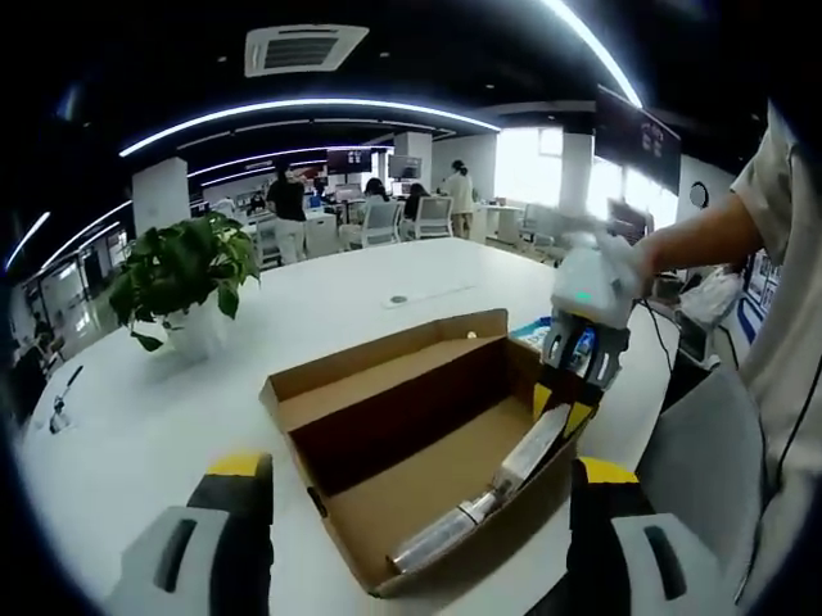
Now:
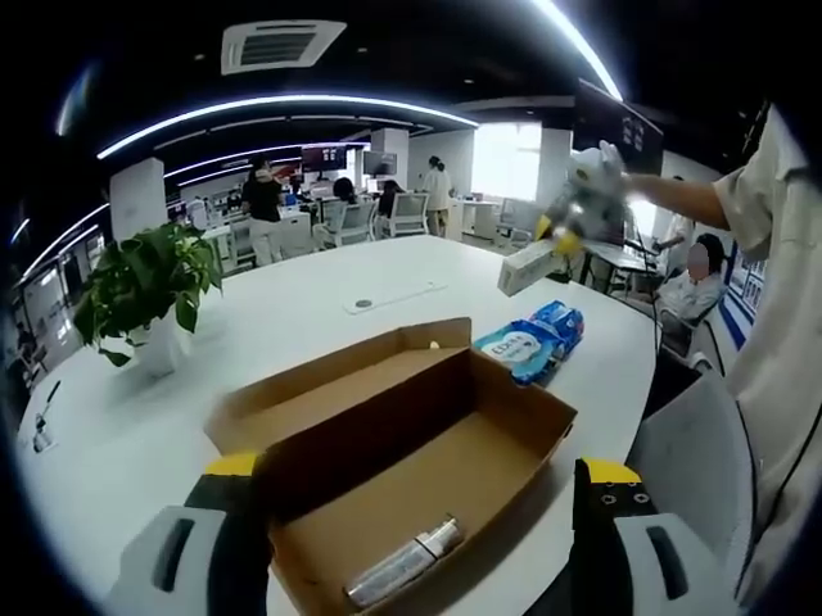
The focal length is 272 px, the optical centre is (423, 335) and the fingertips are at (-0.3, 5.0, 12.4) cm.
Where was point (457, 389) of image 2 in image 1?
[494, 374]
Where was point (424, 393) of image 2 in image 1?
[465, 375]
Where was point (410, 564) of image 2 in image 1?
[454, 530]
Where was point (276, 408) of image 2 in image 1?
[321, 389]
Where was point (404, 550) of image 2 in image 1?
[447, 517]
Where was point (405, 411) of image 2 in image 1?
[447, 391]
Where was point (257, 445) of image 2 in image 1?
[300, 421]
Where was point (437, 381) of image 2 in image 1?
[475, 366]
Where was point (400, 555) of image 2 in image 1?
[443, 522]
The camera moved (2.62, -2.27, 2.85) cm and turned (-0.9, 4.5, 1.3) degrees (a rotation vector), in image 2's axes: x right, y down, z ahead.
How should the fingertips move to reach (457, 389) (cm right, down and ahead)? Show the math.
In image 1: (494, 374)
Lens distortion: small
Without the rotation = (494, 374) rotated by (0.9, -4.5, -1.3) degrees = (472, 368)
Shift in y = 368 - 389 = -21 px
Pixels from centre = 368 - 335 = 33 px
Depth = (focal length * move down - pixels from centre * move ahead) / shift = (272 * (-2.27) - 33 * 2.85) / (-21) = (-617.44 - 94.05) / (-21) = -711.49 / (-21) = 33.9 cm
Right of the camera ~ 4.3 cm
Down from the camera ~ 6.9 cm
From the fingertips = (right, down, depth) - fingertips = (4.3, 6.9, 33.9) - (-0.3, 5.0, 12.4) = (4.6, 1.9, 21.5) cm
Between the fingers? no
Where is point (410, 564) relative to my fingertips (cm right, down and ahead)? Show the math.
In image 1: (454, 530)
Lens distortion: too large to triangulate
Depth by eye ~ 16.1 cm
Right of the camera ~ -1.1 cm
Down from the camera ~ 18.5 cm
From the fingertips = (right, down, depth) - fingertips = (-1.1, 18.5, 16.1) - (-0.3, 5.0, 12.4) = (-0.8, 13.5, 3.7) cm
Between the fingers? no
